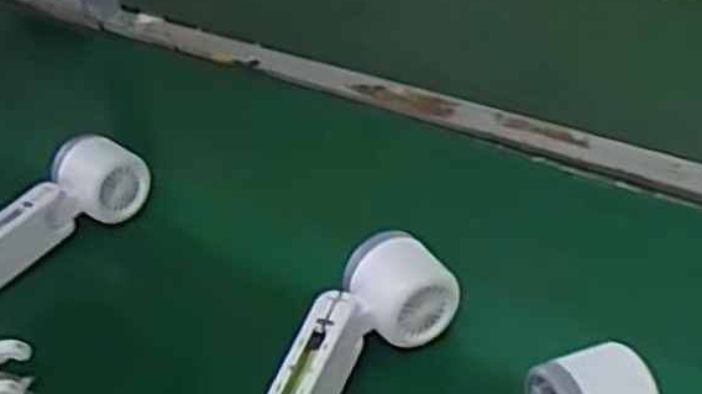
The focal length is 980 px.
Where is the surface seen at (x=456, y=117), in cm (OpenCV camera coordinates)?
(8.9, -6.7, 83.1)

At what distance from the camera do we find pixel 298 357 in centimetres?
57.8

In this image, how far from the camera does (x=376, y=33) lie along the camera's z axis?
104.8 cm

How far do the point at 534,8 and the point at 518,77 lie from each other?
15.4cm

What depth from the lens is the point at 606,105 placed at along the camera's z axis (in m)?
0.843

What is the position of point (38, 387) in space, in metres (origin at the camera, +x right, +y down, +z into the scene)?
(-0.201, 0.123, 0.637)

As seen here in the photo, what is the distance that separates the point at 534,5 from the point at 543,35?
0.074 meters

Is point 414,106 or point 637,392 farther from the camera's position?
point 414,106

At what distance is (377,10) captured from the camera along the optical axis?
43.99 inches

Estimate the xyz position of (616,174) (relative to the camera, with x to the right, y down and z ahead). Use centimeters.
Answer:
(20.2, -1.7, 74.8)

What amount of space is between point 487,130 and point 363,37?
27.3 cm

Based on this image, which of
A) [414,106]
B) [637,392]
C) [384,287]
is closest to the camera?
[637,392]

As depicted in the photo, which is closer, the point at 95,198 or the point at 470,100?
the point at 95,198

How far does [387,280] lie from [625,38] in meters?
0.450

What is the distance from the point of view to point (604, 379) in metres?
0.514

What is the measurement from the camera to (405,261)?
61.5 centimetres

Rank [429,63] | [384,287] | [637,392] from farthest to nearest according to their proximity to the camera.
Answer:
[429,63] → [384,287] → [637,392]

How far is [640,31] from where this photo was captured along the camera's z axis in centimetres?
93.6

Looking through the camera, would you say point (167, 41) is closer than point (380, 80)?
No

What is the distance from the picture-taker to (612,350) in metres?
0.526

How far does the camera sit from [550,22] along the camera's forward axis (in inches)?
38.86

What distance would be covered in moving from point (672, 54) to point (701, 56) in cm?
2.5

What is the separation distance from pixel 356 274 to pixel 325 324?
0.141ft
